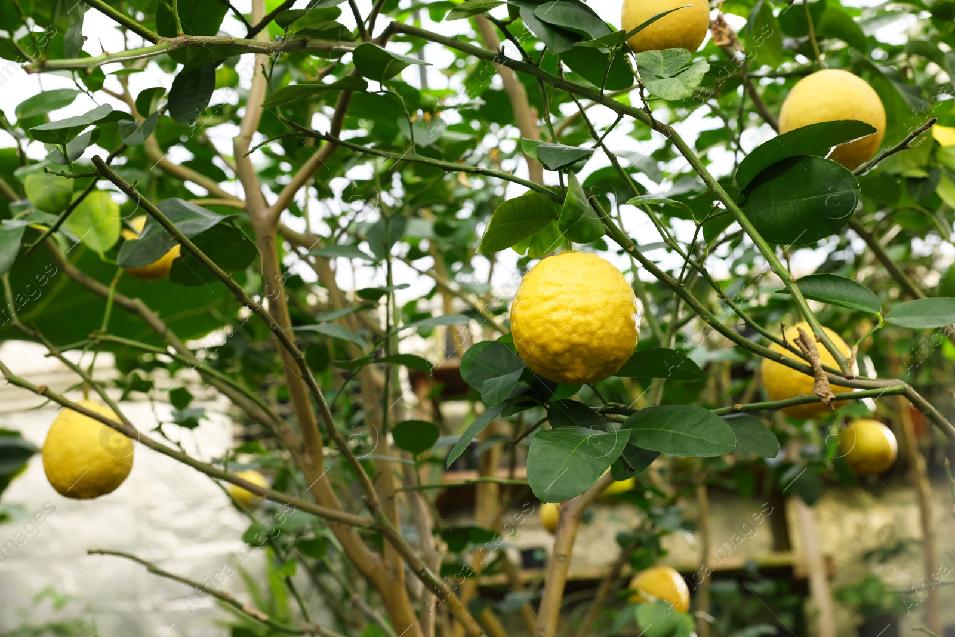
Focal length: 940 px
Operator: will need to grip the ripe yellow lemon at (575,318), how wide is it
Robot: 79 millimetres
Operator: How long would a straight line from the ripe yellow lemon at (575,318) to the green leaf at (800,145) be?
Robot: 168 millimetres
